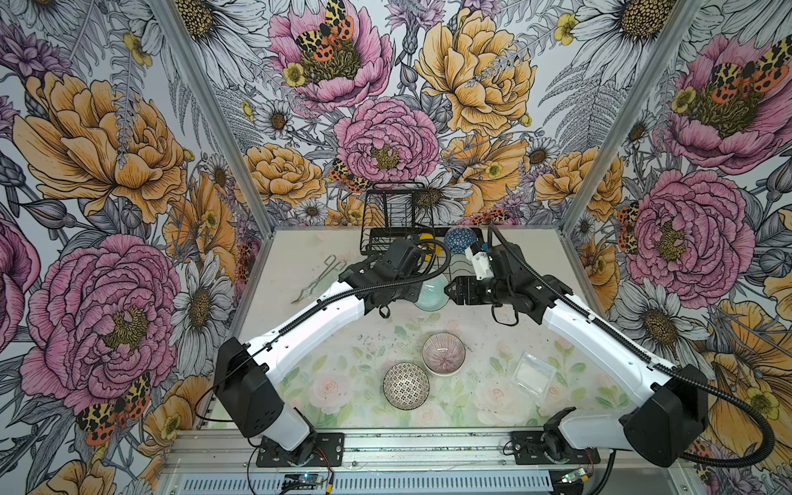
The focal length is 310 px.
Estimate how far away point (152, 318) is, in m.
0.704
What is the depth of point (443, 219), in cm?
126.1
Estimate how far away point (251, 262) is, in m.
1.168
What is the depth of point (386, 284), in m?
0.555
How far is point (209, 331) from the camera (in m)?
0.905
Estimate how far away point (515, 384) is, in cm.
85.6
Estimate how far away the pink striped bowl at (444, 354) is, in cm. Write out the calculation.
Endpoints: (426, 363), (463, 344)
True size ≈ 11.4 cm
Size in pixels = √((463 − 426)² + (363 − 344)²) = 42 px
Depth = focal length × true size / size in pixels = 310 × 11.4 / 42 = 84.1 cm
